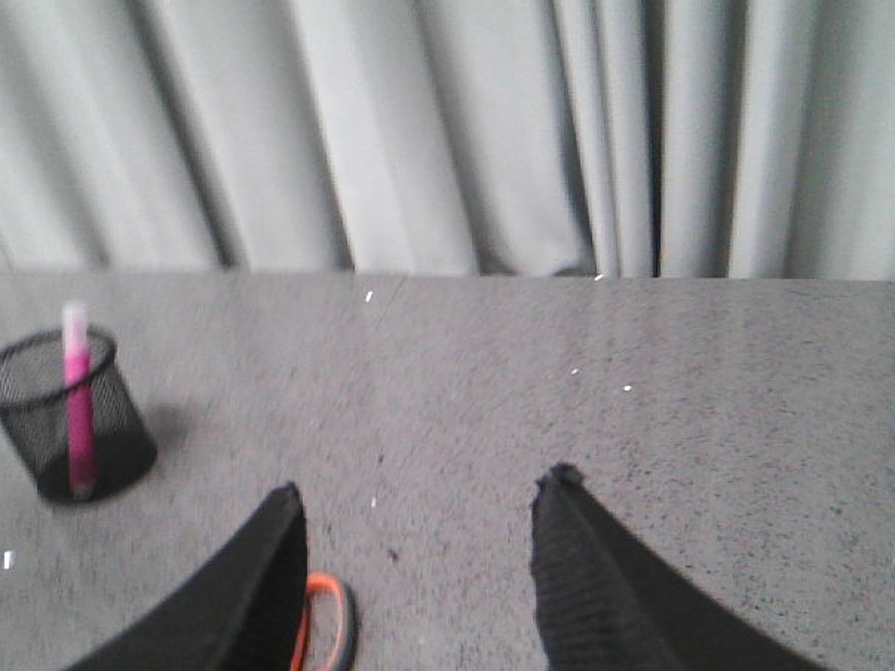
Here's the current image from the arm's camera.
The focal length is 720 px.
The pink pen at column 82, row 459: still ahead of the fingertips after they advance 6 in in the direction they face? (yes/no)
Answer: Yes
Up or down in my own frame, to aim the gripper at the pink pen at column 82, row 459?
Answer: Down
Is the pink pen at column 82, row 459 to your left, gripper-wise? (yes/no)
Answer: Yes
